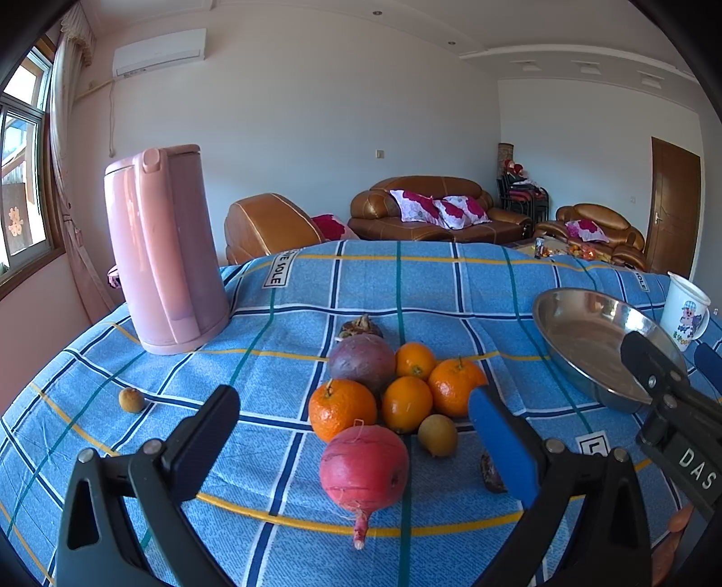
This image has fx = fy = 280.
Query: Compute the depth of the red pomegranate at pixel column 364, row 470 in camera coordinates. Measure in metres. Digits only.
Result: 0.116
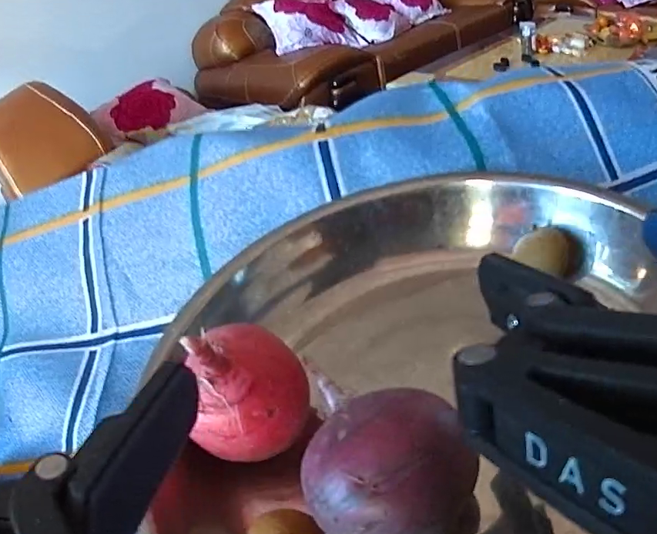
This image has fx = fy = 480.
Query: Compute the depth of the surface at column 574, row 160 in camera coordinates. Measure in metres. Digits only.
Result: 0.237
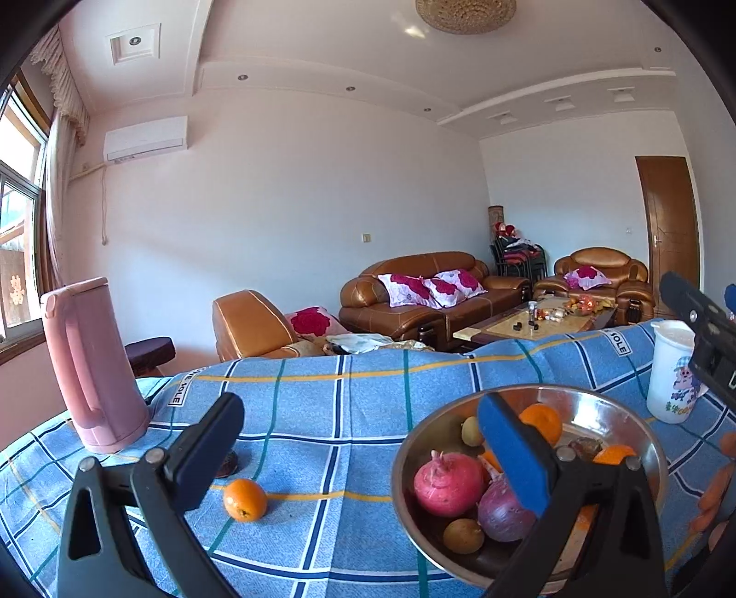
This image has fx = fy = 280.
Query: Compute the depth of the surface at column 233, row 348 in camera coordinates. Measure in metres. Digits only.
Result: 1.164
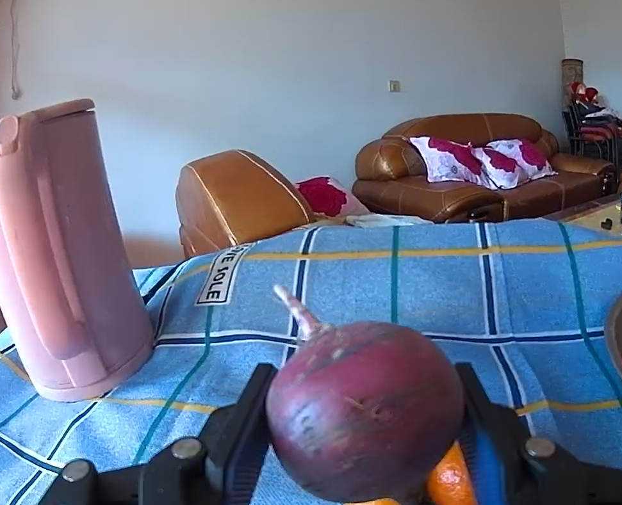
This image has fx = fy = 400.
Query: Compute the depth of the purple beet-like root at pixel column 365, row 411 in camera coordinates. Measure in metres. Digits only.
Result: 0.078
